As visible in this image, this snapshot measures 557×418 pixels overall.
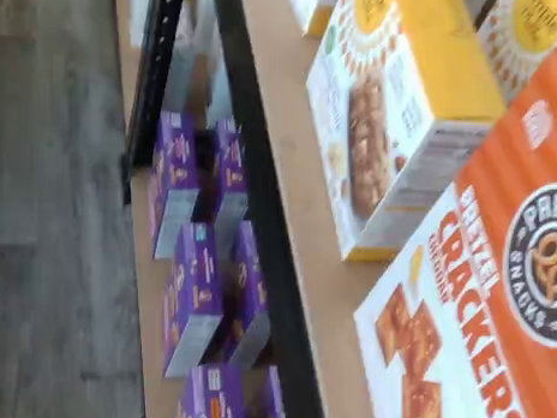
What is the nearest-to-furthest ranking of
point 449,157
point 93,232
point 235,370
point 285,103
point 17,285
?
point 449,157 → point 285,103 → point 235,370 → point 17,285 → point 93,232

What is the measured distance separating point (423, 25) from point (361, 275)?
152 millimetres

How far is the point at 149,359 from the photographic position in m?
1.086

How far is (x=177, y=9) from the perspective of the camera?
99.7 centimetres

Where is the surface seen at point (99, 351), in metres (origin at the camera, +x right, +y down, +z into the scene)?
(-0.279, 0.222, 1.137)

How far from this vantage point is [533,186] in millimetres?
264

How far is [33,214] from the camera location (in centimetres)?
124.6

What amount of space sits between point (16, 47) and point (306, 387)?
4.069 feet

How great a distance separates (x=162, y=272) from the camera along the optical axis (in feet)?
3.860

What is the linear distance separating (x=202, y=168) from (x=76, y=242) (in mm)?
269

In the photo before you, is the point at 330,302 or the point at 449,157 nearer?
the point at 449,157

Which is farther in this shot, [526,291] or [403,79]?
[403,79]

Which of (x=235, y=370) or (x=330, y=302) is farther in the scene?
(x=235, y=370)

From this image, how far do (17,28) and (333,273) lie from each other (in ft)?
4.102

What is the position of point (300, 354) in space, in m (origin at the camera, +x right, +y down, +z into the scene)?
(0.013, 0.087, 0.430)

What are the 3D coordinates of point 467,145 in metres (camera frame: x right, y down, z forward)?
(0.094, -0.031, 0.357)

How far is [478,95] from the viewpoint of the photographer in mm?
357

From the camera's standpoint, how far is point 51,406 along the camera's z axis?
1.069m

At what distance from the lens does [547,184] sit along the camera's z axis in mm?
256

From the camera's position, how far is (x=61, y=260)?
121.1cm

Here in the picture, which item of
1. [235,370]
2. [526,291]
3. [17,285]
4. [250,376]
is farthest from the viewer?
[17,285]

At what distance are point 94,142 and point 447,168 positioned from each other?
3.583 ft
